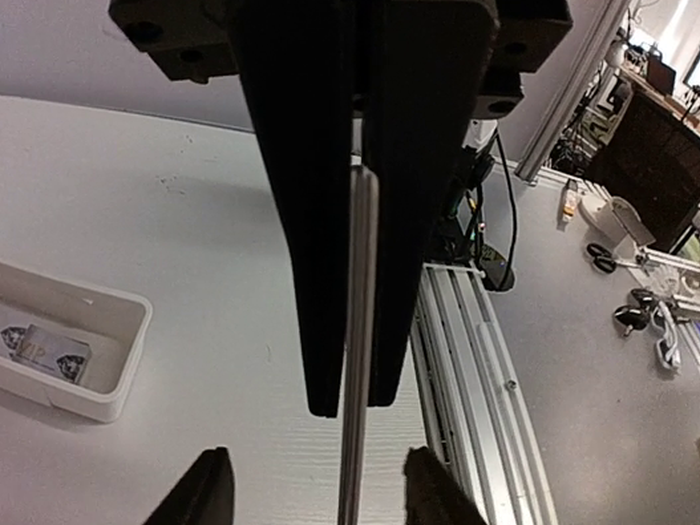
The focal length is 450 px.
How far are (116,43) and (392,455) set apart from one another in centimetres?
66.2

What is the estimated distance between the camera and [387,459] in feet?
1.228

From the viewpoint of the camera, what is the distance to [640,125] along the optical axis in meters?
1.544

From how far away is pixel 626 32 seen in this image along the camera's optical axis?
1.560 meters

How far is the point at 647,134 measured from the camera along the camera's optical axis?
152.4 centimetres

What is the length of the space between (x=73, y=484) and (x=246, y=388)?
170 millimetres

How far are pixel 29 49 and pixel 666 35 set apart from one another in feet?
15.227

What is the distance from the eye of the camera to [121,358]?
1.141 feet

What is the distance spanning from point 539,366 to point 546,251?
0.780ft

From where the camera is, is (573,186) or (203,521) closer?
(203,521)

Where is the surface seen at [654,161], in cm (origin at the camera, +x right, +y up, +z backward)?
(124.3, 38.7, -152.9)

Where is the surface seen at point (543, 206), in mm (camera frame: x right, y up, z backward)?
(352, 97, -767)

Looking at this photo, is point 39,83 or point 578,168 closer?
point 39,83

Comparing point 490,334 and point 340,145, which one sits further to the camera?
point 490,334

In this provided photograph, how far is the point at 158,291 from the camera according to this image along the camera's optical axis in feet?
1.372

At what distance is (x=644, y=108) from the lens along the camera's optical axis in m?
1.501

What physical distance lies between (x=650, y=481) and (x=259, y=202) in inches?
23.47

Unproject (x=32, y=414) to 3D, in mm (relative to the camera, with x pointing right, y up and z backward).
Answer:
(-254, -128, -291)

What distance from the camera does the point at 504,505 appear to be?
1.172ft

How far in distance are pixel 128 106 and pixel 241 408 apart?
0.536 metres

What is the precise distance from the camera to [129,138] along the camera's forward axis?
56.9 centimetres

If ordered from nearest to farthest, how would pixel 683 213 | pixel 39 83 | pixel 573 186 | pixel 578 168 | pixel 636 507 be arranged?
1. pixel 636 507
2. pixel 39 83
3. pixel 573 186
4. pixel 683 213
5. pixel 578 168

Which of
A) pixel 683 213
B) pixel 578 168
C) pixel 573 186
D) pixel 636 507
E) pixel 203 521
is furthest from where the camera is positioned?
pixel 578 168
